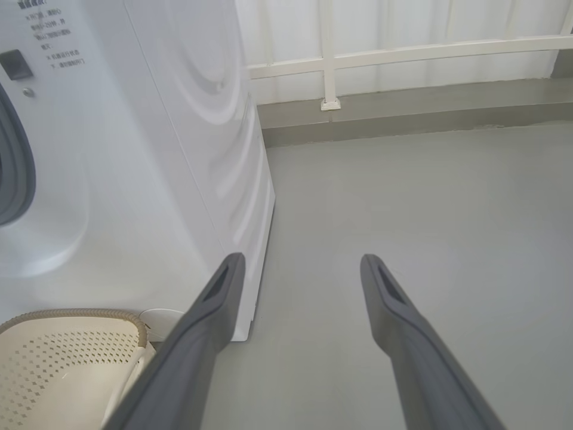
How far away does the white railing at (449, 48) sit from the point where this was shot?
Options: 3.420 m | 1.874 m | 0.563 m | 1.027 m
1.027 m
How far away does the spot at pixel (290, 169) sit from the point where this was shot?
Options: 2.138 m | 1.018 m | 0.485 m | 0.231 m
1.018 m
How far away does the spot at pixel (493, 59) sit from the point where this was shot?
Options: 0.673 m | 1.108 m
1.108 m
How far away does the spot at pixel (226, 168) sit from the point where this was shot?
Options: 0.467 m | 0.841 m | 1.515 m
0.467 m
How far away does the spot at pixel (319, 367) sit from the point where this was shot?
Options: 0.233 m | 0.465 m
0.465 m
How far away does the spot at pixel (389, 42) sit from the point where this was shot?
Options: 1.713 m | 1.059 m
1.059 m
